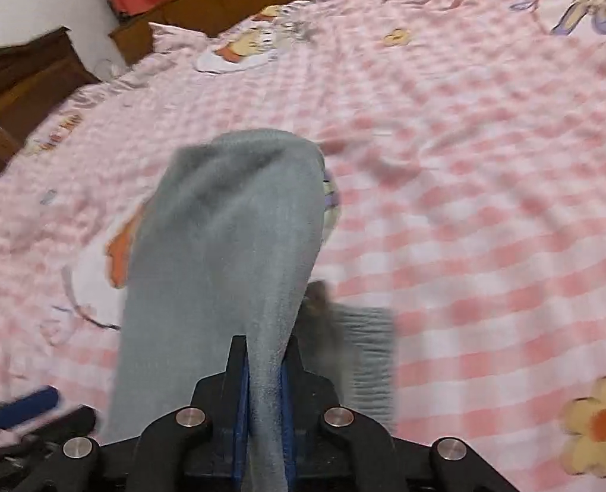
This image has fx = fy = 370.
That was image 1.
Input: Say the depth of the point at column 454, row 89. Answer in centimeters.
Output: 36.4 centimeters
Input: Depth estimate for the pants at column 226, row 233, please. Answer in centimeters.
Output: 16.8 centimeters
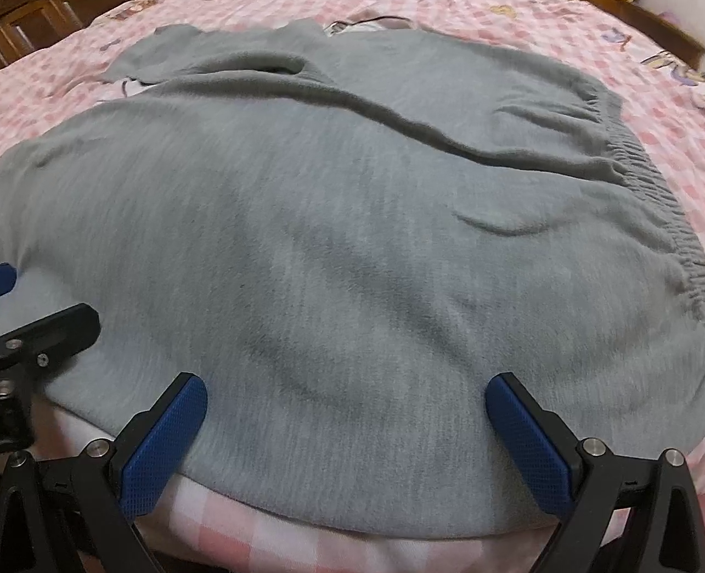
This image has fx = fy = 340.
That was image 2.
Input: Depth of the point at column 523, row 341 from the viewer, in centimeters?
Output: 9.9 centimeters
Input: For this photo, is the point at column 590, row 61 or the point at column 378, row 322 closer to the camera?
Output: the point at column 378, row 322
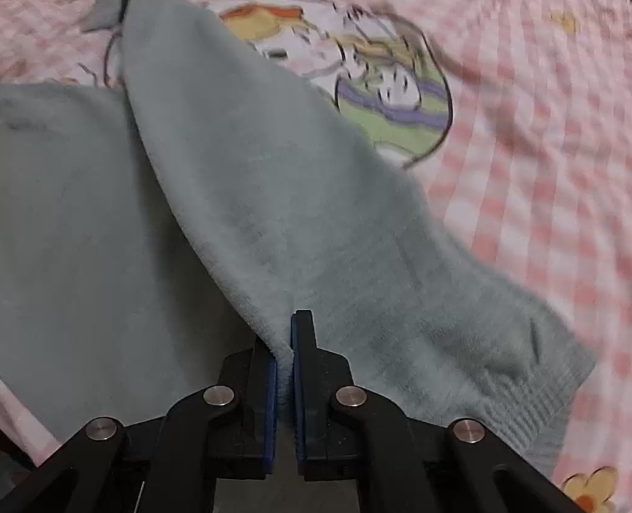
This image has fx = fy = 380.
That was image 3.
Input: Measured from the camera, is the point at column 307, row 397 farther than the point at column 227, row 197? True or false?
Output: false
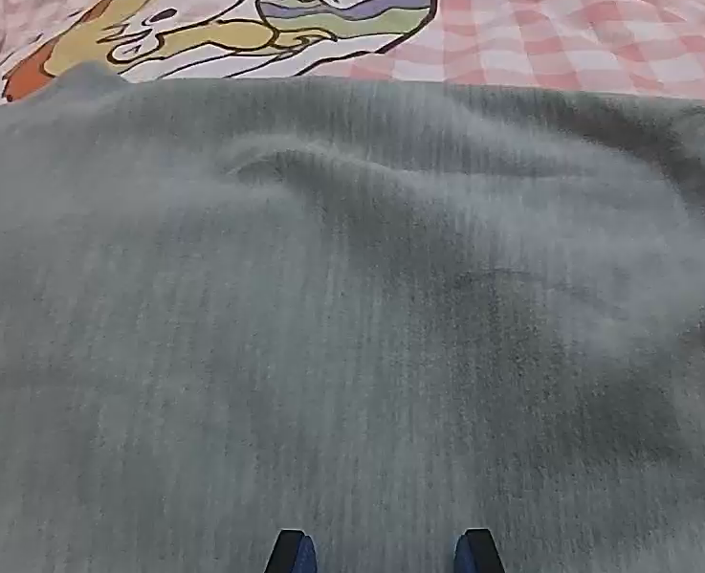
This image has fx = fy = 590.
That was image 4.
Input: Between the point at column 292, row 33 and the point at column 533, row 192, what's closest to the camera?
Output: the point at column 533, row 192
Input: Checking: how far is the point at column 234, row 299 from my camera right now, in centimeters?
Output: 14.6 centimeters
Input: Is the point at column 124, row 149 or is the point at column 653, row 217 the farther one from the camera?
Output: the point at column 124, row 149
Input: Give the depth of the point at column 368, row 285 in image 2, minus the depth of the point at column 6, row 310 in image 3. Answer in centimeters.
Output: -4.9 centimeters
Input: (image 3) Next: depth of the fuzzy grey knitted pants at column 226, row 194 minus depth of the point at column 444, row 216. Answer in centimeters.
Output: -6.3 centimeters
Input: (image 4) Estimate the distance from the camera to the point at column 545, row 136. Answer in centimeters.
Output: 16.6 centimeters
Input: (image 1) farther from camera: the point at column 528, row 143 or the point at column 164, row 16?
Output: the point at column 164, row 16
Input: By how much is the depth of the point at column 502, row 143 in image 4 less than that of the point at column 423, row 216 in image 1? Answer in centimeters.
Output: 10.4 centimeters
